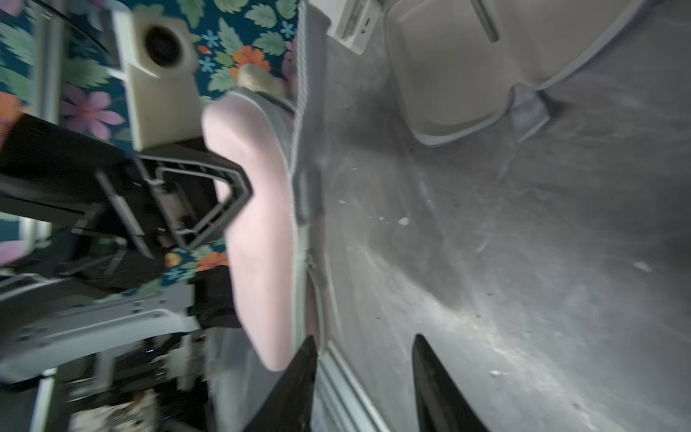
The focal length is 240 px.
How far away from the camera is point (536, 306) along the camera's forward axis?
0.174 m

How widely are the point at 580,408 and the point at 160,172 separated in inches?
11.65

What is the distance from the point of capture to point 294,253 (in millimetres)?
124

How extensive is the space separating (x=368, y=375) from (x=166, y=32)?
34.9cm

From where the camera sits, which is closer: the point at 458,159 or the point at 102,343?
the point at 458,159

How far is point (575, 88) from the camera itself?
0.555 feet

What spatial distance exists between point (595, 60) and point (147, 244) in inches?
12.77

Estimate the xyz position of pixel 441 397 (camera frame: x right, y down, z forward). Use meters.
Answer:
(0.022, 0.045, 0.063)

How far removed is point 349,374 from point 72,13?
733 millimetres

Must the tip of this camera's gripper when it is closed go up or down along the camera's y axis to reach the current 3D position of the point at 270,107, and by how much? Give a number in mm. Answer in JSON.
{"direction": "up", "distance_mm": 101}

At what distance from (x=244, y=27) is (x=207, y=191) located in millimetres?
593

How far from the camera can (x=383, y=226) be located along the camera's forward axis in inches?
11.76

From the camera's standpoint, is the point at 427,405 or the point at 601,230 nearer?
the point at 427,405

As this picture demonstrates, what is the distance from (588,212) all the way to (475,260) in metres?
0.081

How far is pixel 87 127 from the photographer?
0.486m

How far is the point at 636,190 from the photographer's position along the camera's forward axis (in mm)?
143

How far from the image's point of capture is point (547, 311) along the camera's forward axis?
0.169 metres

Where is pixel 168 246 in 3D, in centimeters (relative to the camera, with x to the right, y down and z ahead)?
(-13.5, 2.4, 17.2)

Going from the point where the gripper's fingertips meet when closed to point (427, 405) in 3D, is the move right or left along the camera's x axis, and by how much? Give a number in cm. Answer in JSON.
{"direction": "right", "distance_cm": 1.8}

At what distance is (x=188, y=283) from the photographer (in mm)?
388

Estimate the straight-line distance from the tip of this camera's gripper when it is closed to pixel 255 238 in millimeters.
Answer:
82

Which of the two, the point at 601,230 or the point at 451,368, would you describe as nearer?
the point at 601,230

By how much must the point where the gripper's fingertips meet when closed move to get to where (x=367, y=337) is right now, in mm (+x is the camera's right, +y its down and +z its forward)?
(13, 97, 206)

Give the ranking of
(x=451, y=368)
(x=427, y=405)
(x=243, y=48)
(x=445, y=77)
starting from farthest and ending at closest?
(x=243, y=48) > (x=445, y=77) > (x=451, y=368) > (x=427, y=405)

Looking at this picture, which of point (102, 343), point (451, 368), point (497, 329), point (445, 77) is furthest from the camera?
point (102, 343)

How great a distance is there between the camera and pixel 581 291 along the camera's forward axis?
157 millimetres

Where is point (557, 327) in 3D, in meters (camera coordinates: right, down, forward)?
(0.136, 0.074, 0.164)
